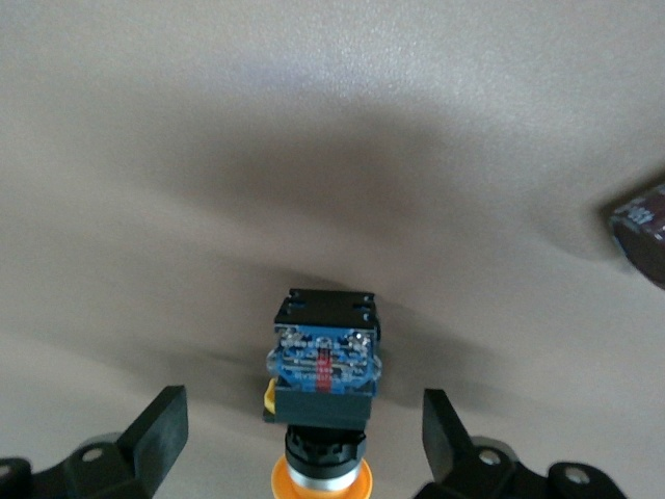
gripper tip distance to the yellow button at 323,415: 3 cm
